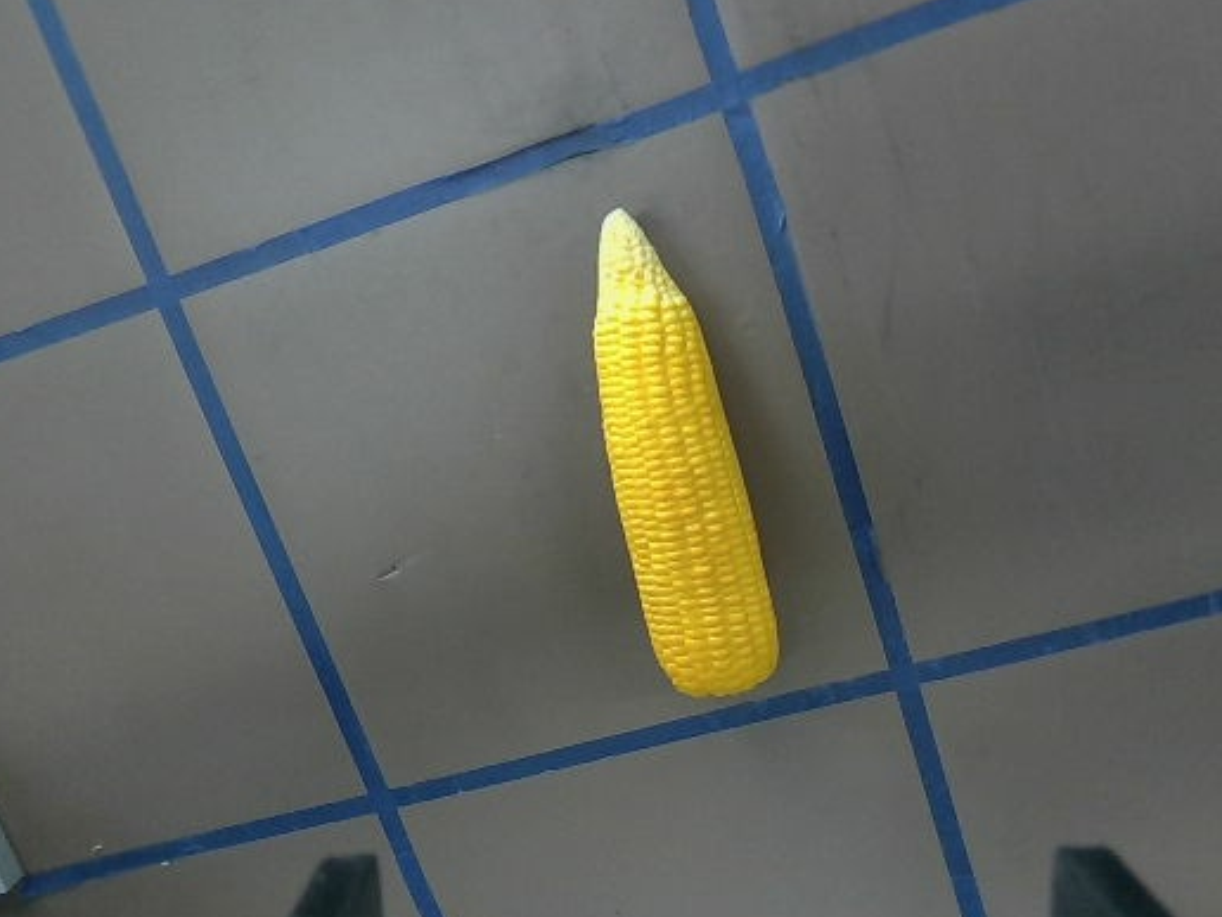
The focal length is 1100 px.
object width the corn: 4.4 cm
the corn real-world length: 18.0 cm
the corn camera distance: 39.3 cm
